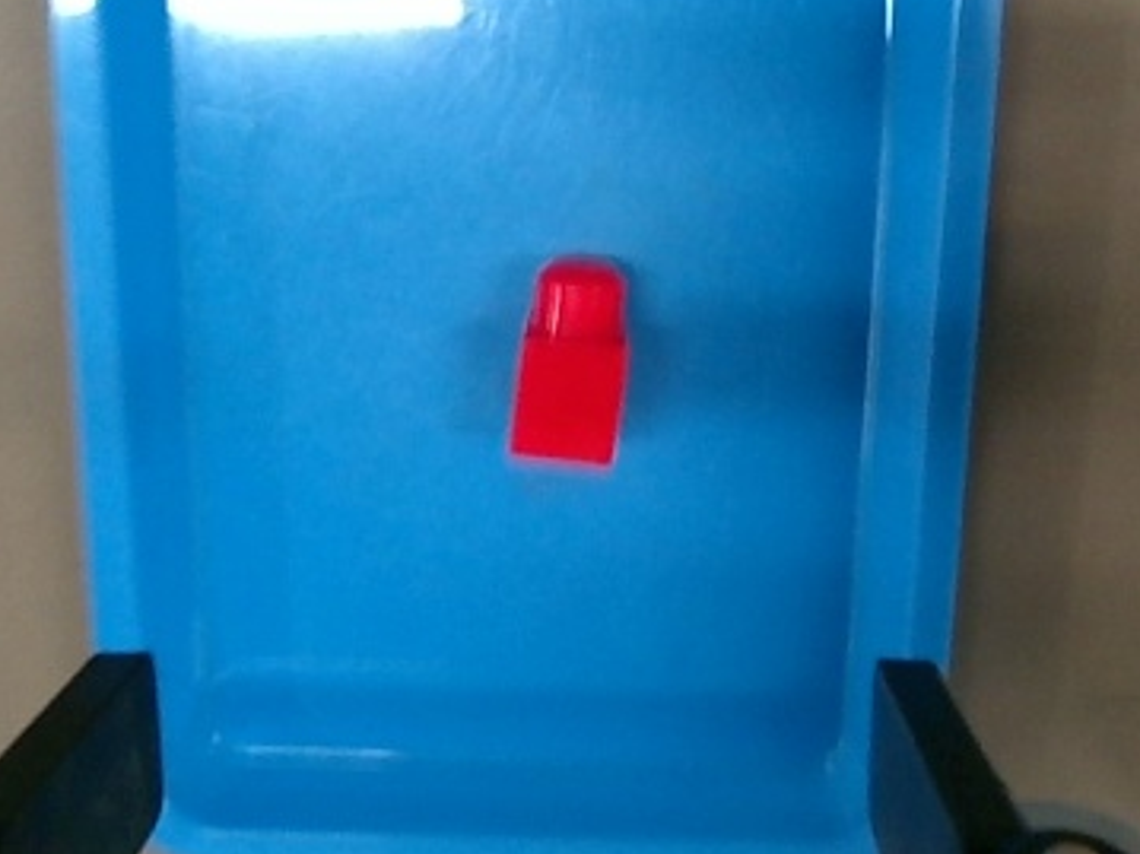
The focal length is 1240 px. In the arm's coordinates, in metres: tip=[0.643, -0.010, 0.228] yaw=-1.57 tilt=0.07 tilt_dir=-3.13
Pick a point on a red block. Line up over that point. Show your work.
Red block: at (576, 366)
Where the gripper would land: (555, 379)
Offset right in the image ~ 0.006 m
Offset up in the image ~ 0.003 m
Image right, in the arm's axes = (cos(yaw), sin(yaw)) = (cos(-1.57), sin(-1.57)) = (0.001, -1.000)
Image up, in the arm's axes = (-sin(yaw), cos(yaw)) = (1.000, 0.001)
Move = offset right * image right + offset up * image up = 0.006 * (0.001, -1.000) + 0.003 * (1.000, 0.001) = (0.003, -0.006) m
New position = tip + move = (0.643, -0.010) + (0.003, -0.006) = (0.646, -0.016) m
Distance to move = sqrt(0.003**2 + (-0.006)**2) = 0.007 m
Lined up before the move (within 0.02 m)? 0.007 < 0.02, so yes
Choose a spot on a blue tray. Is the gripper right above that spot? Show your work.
Blue tray: at (328, 192)
Where the gripper would land: (555, 379)
Offset right in the image ~ -0.069 m
Offset up in the image ~ 0.052 m
Image right, in the arm's axes = (cos(yaw), sin(yaw)) = (cos(-1.57), sin(-1.57)) = (0.001, -1.000)
Image up, in the arm's axes = (-sin(yaw), cos(yaw)) = (1.000, 0.001)
Move = offset right * image right + offset up * image up = -0.069 * (0.001, -1.000) + 0.052 * (1.000, 0.001) = (0.052, 0.069) m
New position = tip + move = (0.643, -0.010) + (0.052, 0.069) = (0.695, 0.059) m
Distance to move = sqrt(0.052**2 + 0.069**2) = 0.086 m
Lined up (within 0.02 m)? 0.086 >= 0.02, so no
